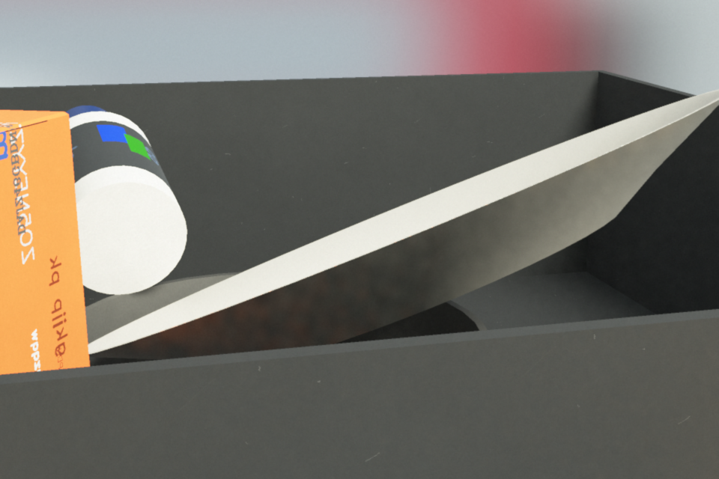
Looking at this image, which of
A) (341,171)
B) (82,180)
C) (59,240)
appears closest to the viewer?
(59,240)

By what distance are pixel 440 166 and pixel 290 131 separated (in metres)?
0.088

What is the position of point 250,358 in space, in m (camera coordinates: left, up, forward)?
(0.022, -0.024, 0.242)

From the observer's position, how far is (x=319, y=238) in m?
0.661

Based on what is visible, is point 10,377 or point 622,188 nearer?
point 10,377

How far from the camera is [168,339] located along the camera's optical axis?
33.9 cm

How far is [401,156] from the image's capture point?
66.2 cm

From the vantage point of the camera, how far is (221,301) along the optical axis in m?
0.487

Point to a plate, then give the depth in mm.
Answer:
(421, 255), 317 mm

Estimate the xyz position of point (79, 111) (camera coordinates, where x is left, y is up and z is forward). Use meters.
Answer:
(0.126, 0.058, 0.547)

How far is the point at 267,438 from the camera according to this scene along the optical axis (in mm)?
246

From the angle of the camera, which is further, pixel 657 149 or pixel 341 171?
pixel 341 171

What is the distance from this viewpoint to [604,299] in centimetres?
66.2

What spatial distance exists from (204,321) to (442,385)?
92 millimetres

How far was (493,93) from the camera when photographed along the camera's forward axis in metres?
0.668

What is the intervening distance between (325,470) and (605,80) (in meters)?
0.468

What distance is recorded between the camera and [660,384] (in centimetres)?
27.0

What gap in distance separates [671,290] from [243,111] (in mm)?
238
